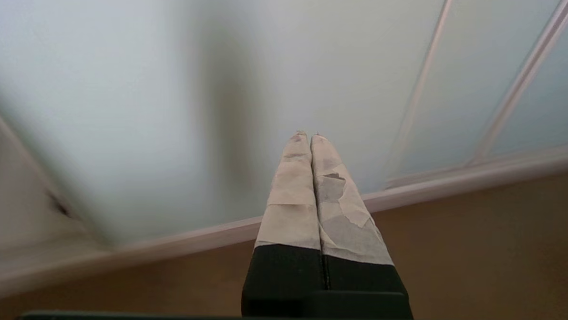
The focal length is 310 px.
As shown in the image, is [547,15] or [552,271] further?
[552,271]

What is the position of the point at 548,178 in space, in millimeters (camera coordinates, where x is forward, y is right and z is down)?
(1126, 967, 67)

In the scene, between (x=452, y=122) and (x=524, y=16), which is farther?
(x=452, y=122)

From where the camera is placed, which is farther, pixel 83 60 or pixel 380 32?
pixel 380 32

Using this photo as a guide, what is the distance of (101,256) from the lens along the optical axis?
0.84m

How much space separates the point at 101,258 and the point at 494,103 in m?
1.14

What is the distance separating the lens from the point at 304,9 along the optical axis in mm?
523

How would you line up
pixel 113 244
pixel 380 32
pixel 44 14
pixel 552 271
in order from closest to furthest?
pixel 44 14 → pixel 380 32 → pixel 113 244 → pixel 552 271

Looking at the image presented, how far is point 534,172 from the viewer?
1.14 meters

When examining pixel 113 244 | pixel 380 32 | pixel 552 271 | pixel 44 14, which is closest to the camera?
pixel 44 14

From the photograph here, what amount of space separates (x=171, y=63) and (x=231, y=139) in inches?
7.56

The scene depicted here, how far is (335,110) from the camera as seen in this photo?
672mm

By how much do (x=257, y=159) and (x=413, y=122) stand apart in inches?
15.49

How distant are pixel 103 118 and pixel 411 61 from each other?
2.011 ft

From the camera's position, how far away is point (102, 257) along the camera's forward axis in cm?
83.8

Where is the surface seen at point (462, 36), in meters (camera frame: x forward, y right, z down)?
(0.639, 0.371, -0.257)

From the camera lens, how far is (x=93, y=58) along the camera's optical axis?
484 mm

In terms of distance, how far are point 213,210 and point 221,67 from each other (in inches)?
14.63

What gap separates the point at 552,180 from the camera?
111.7 centimetres

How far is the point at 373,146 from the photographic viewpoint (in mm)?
772

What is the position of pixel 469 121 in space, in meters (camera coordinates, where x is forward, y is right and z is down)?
(0.815, 0.491, -0.103)

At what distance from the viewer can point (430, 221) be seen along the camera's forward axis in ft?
3.42

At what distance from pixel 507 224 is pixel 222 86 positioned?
1038mm
